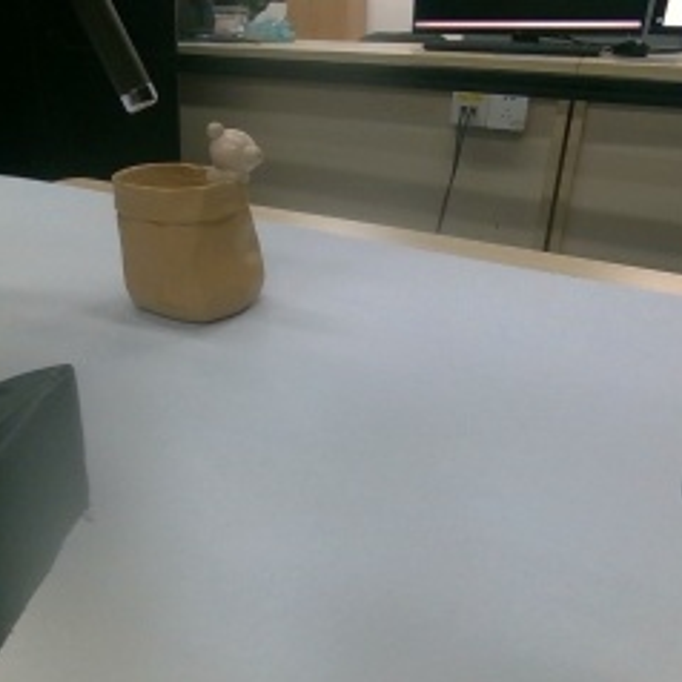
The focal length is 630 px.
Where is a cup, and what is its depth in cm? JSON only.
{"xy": [187, 242], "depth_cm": 33.9}
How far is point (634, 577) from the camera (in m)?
0.20
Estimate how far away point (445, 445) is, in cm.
26.4
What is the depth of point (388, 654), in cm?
17.8
